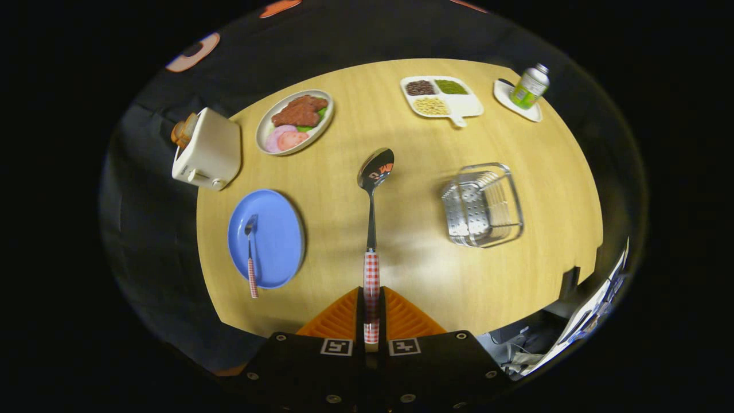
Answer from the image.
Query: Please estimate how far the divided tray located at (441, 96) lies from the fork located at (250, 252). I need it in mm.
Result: Somewhere around 525 millimeters.
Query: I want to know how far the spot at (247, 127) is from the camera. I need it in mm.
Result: The depth is 407 millimeters.
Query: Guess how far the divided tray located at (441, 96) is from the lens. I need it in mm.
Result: 296 millimeters, roughly.
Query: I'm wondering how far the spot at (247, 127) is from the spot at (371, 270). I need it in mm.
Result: About 572 millimeters, straight-line.
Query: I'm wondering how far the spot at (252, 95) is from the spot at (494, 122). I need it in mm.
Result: I get 845 millimeters.
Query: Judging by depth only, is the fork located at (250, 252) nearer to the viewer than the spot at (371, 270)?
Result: nope
